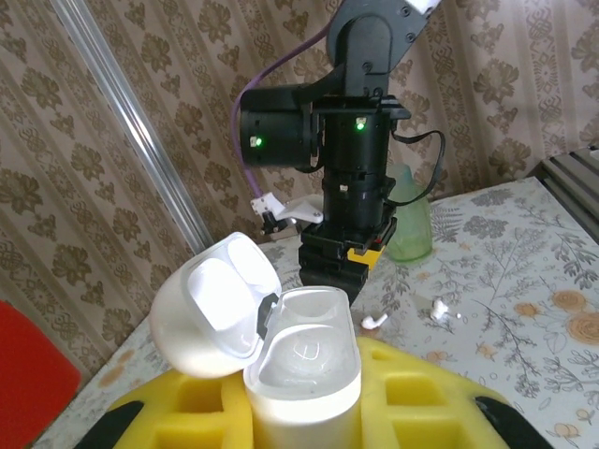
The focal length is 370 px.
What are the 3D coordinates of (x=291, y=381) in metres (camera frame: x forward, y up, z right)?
(0.061, -0.026, -0.002)

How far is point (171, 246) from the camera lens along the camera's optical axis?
32.11 inches

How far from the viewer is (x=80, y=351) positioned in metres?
0.575

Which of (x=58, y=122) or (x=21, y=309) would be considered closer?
(x=21, y=309)

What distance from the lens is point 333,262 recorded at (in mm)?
322

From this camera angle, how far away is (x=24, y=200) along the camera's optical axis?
1.812ft

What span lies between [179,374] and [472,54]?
0.669 meters

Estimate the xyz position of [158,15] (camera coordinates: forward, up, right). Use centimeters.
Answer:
(67.4, 39.2, -26.9)

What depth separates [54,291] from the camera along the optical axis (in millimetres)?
561

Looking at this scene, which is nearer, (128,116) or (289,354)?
(289,354)

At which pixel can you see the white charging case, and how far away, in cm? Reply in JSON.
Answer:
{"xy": [304, 375], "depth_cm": 6.2}

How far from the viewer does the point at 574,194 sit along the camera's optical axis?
0.510 metres

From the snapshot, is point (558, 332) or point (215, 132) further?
point (215, 132)

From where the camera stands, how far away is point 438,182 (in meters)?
0.697

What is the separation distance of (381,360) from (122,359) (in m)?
0.617

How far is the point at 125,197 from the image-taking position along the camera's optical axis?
0.732 m

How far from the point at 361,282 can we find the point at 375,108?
0.473 feet

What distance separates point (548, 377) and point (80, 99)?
817 mm
